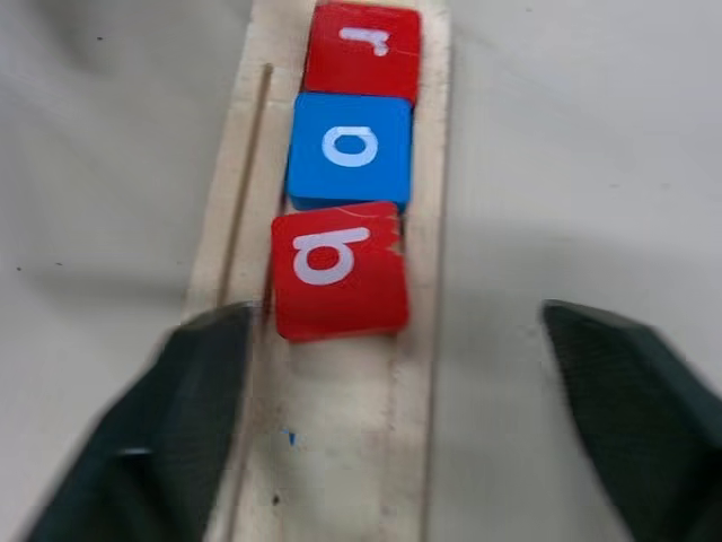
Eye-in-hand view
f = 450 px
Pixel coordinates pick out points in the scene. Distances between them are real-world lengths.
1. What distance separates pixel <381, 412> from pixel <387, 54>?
Approximately 9.7 cm.
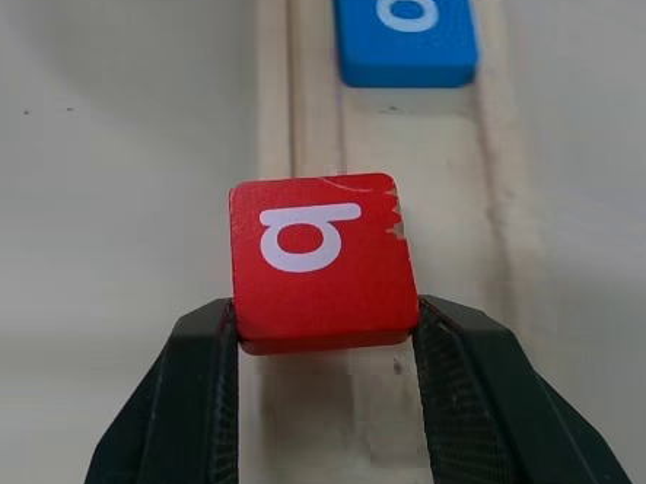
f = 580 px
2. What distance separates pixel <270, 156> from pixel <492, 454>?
Approximately 8.1 cm.
